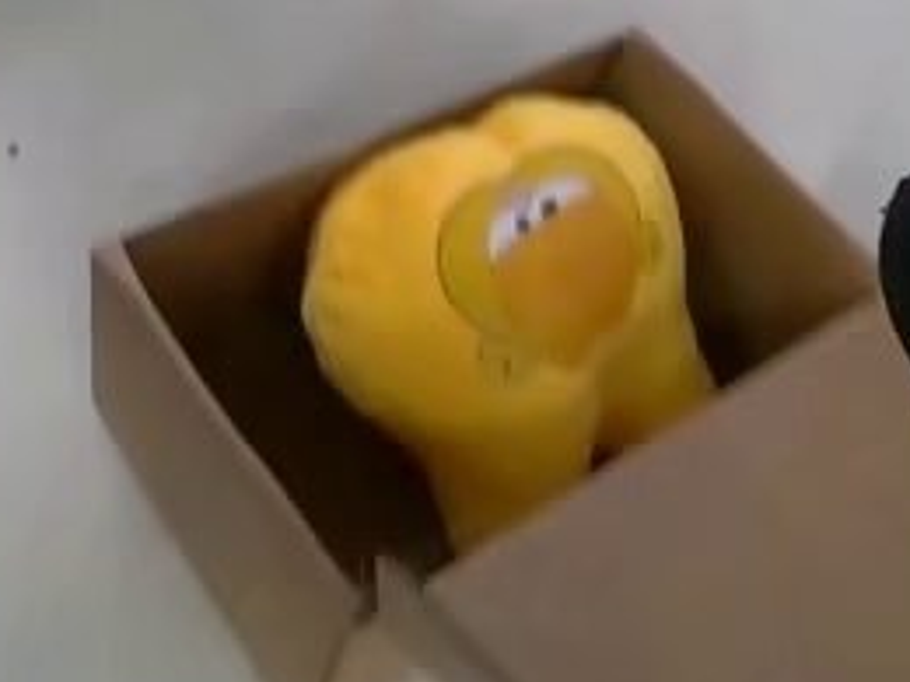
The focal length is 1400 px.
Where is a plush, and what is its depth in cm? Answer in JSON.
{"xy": [495, 271], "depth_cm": 26.6}
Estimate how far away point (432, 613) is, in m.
0.215
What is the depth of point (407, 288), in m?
0.265
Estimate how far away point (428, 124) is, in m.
0.300
